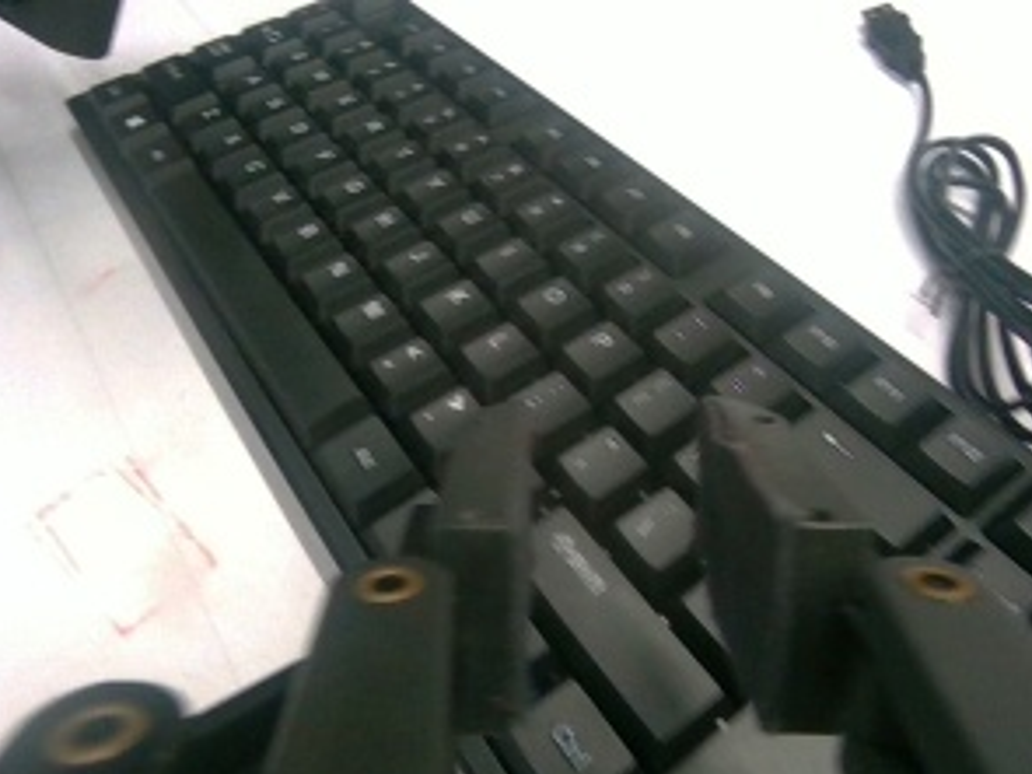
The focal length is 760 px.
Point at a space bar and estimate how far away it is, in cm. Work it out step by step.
Position in the image: (316, 394)
Endpoints: (223, 323), (279, 286)
Size in pixels = √((279 - 223)² + (323 - 286)²) = 67 px
Physical size ≈ 1.6 cm
Depth = focal length · physical size / size in pixels = 760 · 1.6 / 67 = 18.1 cm
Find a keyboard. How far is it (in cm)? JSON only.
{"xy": [432, 264], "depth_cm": 19.4}
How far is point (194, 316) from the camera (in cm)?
19.6
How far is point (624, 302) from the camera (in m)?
0.181
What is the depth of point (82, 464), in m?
0.185
